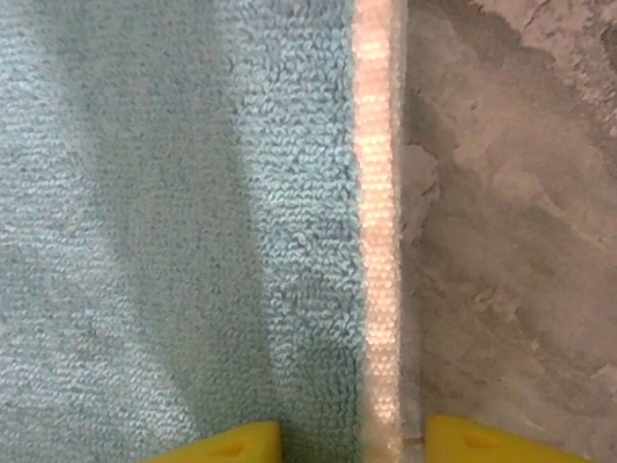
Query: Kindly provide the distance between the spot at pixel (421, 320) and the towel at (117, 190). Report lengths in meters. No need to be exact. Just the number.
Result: 0.06
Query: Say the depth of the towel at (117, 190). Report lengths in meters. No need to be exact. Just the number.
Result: 0.10
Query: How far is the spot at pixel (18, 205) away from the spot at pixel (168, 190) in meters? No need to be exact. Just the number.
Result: 0.03
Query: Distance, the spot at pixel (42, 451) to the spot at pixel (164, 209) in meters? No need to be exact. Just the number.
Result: 0.06
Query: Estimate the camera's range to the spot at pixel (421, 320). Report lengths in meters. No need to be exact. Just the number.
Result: 0.09
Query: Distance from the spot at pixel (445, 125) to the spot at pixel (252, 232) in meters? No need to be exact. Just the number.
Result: 0.04
